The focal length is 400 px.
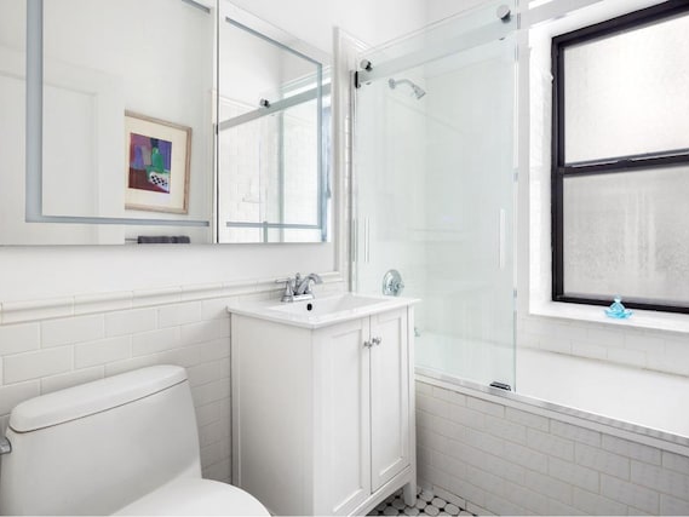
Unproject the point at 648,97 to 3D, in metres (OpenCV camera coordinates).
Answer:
(1.80, -0.96, 2.36)

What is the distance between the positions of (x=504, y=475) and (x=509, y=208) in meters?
1.12

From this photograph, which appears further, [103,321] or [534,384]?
[534,384]

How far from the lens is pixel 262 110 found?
1.73 m

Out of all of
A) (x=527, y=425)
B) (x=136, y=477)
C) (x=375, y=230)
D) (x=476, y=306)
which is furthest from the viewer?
(x=375, y=230)

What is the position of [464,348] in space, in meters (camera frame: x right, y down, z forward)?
(0.57, 0.43, 1.91)

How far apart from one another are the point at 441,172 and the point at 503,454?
52.3 inches

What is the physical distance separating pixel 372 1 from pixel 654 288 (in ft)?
7.73

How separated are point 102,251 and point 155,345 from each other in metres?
0.37

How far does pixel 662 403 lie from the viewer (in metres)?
1.91

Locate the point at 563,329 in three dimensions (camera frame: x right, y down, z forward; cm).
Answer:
(134, 44, 244)

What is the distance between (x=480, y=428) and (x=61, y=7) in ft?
6.91

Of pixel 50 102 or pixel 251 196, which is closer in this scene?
pixel 50 102

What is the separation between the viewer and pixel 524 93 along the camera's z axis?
236 centimetres

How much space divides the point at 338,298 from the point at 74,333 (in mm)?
1070

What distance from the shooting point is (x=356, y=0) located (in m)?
2.24

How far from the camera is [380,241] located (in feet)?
7.31

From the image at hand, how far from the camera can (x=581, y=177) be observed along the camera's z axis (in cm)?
258

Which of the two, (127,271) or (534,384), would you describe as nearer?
(127,271)

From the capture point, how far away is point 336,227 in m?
2.11

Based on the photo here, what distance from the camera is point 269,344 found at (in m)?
1.44

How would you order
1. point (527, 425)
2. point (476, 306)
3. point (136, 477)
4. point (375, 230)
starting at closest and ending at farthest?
point (136, 477) < point (527, 425) < point (476, 306) < point (375, 230)

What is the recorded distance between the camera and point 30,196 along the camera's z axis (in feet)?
3.70
